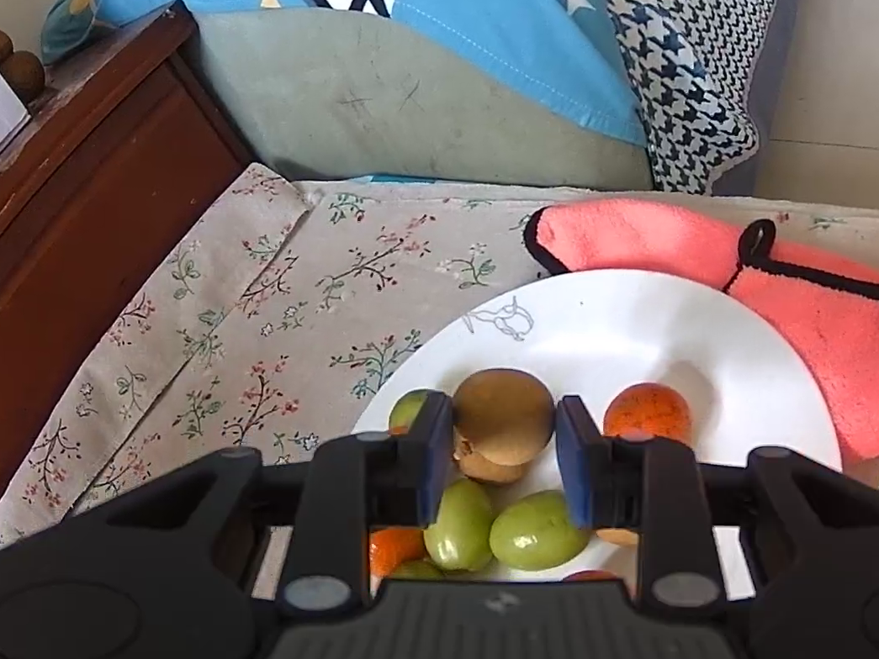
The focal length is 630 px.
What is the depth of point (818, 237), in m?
0.27
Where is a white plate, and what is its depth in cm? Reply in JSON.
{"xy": [600, 332], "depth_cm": 26.0}
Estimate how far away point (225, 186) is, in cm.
47.2
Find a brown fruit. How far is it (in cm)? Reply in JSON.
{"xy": [501, 408], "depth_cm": 13.4}
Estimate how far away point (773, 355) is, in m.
0.21
